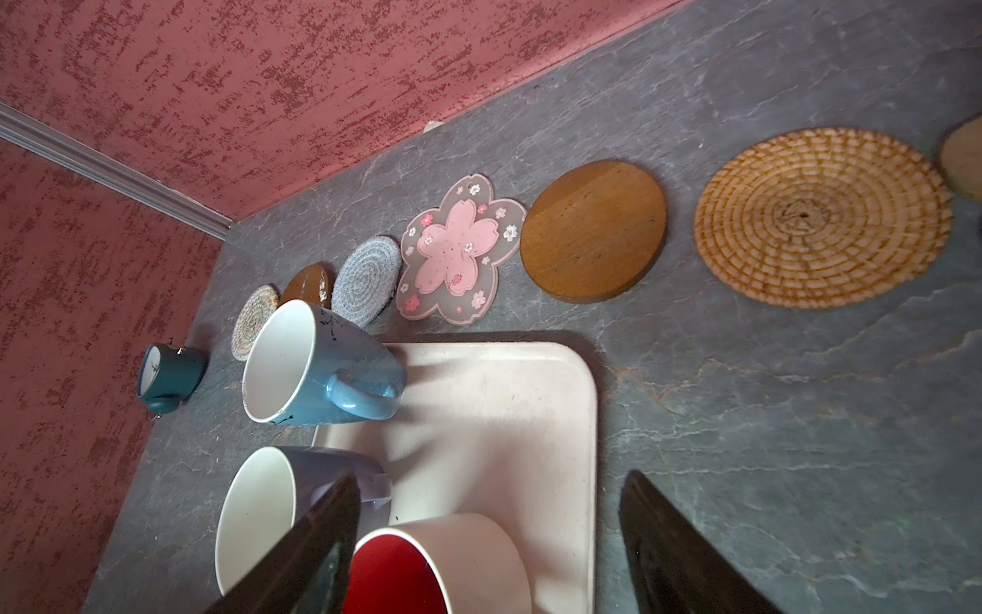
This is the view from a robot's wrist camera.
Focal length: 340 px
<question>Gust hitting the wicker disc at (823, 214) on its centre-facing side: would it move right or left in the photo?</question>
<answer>right</answer>
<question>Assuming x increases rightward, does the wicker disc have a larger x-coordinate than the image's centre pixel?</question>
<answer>yes</answer>
